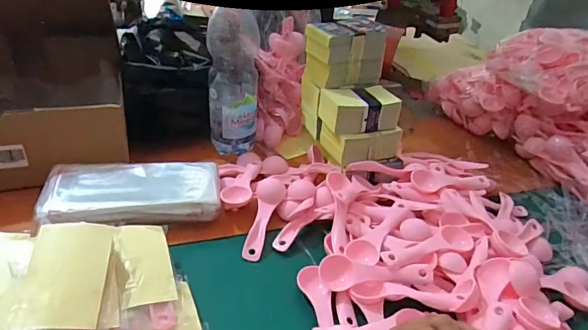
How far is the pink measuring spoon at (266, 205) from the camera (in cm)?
49.2
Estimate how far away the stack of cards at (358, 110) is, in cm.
57.1
